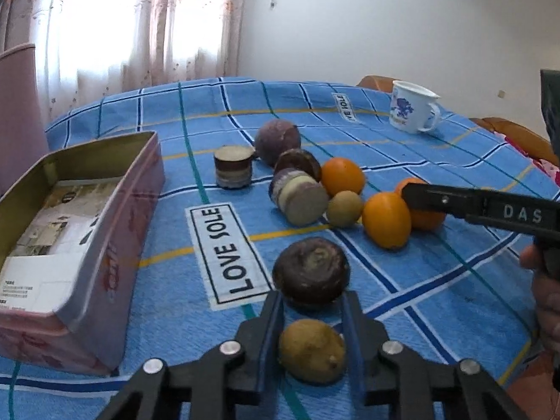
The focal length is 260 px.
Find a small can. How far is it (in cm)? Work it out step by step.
Pixel: (235, 166)
Edges: (214, 167), (252, 167)
Size in pixels = 252 - 214 = 38 px
Actual size ≈ 3.2 cm
Distance from the camera = focal length * actual size / size in pixels = 260 * 3.2 / 38 = 21.9 cm
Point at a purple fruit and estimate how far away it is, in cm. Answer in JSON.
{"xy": [277, 142], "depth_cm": 22.9}
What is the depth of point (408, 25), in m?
1.76
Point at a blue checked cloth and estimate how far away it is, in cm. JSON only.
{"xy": [425, 279], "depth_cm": 15.4}
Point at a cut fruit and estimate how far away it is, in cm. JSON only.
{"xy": [297, 197], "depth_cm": 17.2}
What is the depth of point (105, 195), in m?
0.18
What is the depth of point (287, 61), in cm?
211.5
